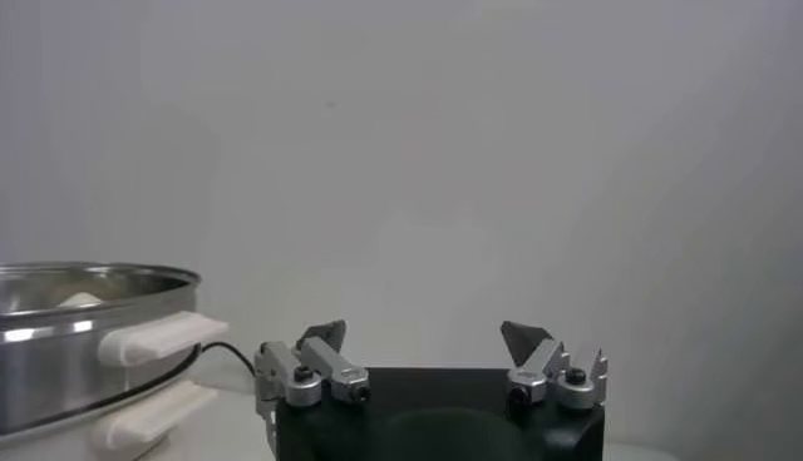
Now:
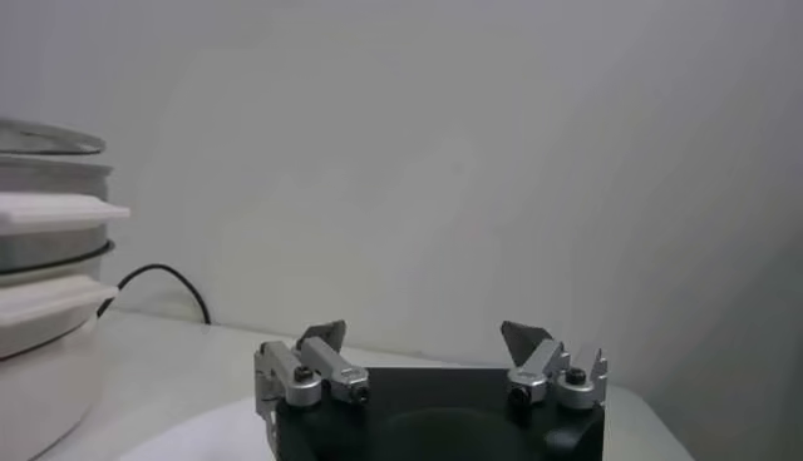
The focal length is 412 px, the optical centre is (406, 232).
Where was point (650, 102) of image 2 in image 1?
[662, 182]
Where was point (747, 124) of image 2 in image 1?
[753, 200]
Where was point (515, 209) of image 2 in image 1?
[544, 281]
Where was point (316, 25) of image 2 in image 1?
[356, 122]
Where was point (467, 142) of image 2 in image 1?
[497, 221]
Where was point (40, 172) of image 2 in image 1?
[162, 300]
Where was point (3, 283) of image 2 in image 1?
[138, 399]
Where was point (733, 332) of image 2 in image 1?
[761, 392]
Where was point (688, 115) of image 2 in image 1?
[698, 193]
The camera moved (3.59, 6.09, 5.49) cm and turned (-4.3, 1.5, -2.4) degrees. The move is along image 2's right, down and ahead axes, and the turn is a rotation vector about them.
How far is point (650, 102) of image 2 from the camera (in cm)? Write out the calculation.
In image 1: (662, 182)
Lens distortion: small
With the camera's turn undone = (662, 182) rotated by (4.3, -1.5, 2.4) degrees = (652, 162)
Disparity in y = 162 - 102 = 60 px
Pixels from centre = 162 - 232 = -70 px
Depth = (focal length * move down - pixels from centre * move ahead) / disparity = (412 * 6.09 - (-70) * 5.49) / 60 = (2509.08 - (-384.3)) / 60 = 2893.38 / 60 = 48.2 cm
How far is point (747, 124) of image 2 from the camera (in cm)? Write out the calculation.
In image 1: (753, 200)
Lens distortion: small
With the camera's turn undone = (753, 200) rotated by (4.3, -1.5, 2.4) degrees = (739, 184)
Disparity in y = 184 - 124 = 60 px
Pixels from centre = 184 - 232 = -48 px
Depth = (focal length * move down - pixels from centre * move ahead) / disparity = (412 * 6.09 - (-48) * 5.49) / 60 = (2509.08 - (-263.52)) / 60 = 2772.6 / 60 = 46.2 cm
